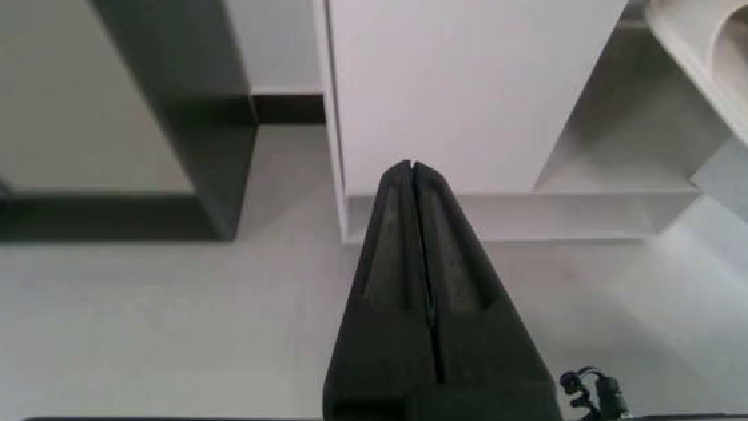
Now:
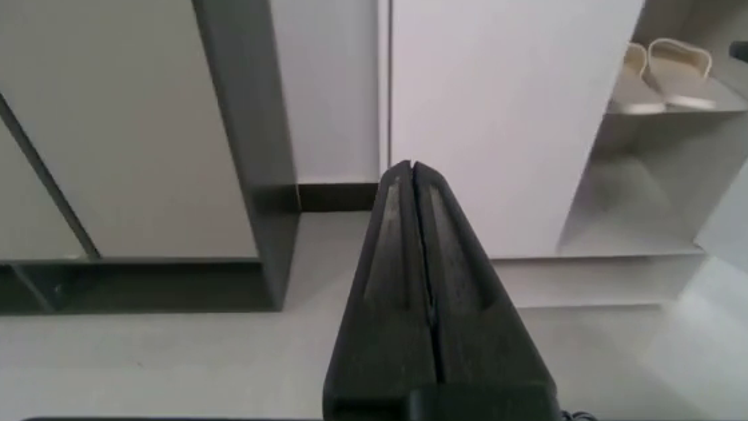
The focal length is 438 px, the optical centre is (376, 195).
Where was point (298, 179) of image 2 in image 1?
[251, 90]
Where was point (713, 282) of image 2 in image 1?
[701, 213]
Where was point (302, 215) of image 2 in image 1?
[259, 128]
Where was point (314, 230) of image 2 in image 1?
[273, 145]
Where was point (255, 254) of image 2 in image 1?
[190, 189]
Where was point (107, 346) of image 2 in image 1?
[46, 280]
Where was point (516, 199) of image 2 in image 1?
[491, 136]
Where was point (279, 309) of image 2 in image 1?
[231, 239]
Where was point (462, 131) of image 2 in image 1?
[427, 56]
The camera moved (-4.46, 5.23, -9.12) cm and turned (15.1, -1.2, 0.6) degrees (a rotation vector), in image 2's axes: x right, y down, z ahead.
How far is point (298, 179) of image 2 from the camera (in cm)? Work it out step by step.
In image 1: (251, 90)
Lens distortion: small
Corrected for the turn = (251, 90) rotated by (-15.1, 1.2, -0.6) degrees = (264, 209)
Disparity in x = 264 - 298 = -34 px
Pixels from centre = 264 - 376 = -112 px
Depth = (focal length * move right - pixels from centre * move ahead) / disparity = (438 * (-4.46) - (-112) * (-9.12)) / (-34) = (-1953.48 - 1021.44) / (-34) = -2974.92 / (-34) = 87.5 cm
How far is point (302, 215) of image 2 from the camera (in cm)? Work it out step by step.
In image 1: (259, 128)
Lens distortion: small
Corrected for the turn = (259, 128) rotated by (-15.1, 1.2, -0.6) degrees = (269, 245)
Disparity in x = 269 - 302 = -33 px
Pixels from centre = 269 - 376 = -107 px
Depth = (focal length * move right - pixels from centre * move ahead) / disparity = (438 * (-4.46) - (-107) * (-9.12)) / (-33) = (-1953.48 - 975.84) / (-33) = -2929.32 / (-33) = 88.8 cm
